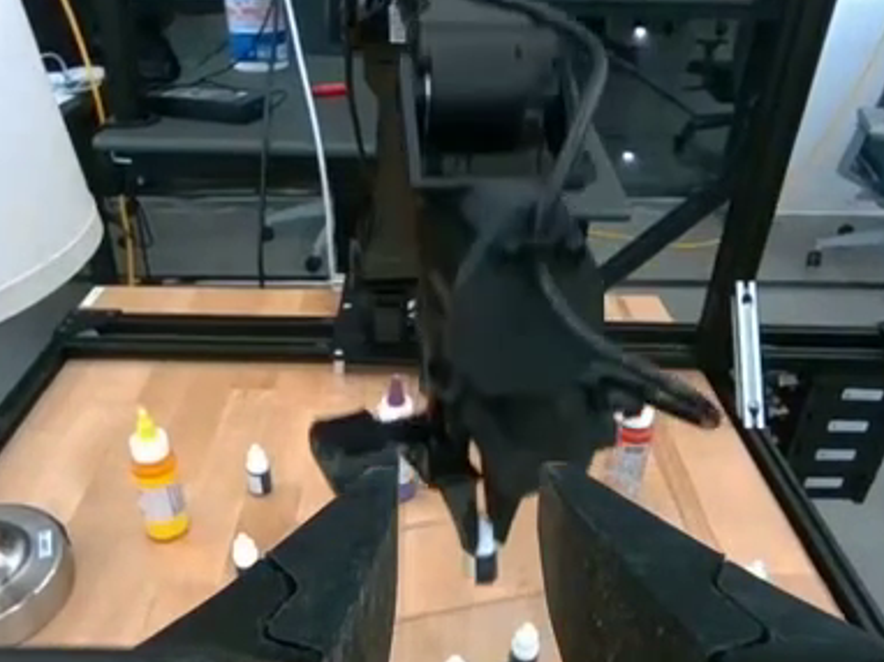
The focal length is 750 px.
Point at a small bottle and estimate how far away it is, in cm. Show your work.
Position in the image: (156, 468)
Endpoints: (139, 408), (170, 539)
Span in pixels = √((170 − 139)² + (539 − 408)²) = 135 px
Real span ≈ 11.1 cm
Distance from the camera = focal length × real span / span in pixels = 750 × 11.1 / 135 = 61.7 cm
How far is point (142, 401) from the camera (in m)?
0.791
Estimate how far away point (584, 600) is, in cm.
8.6
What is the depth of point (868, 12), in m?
3.216
